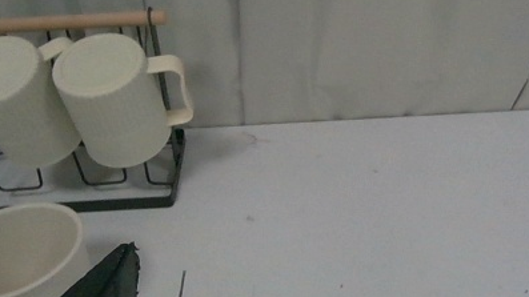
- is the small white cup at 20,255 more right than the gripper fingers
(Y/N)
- N
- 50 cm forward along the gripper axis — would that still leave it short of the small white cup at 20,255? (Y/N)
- N
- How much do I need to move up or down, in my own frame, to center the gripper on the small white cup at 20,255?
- That's 21.2 cm down, gripper frame.
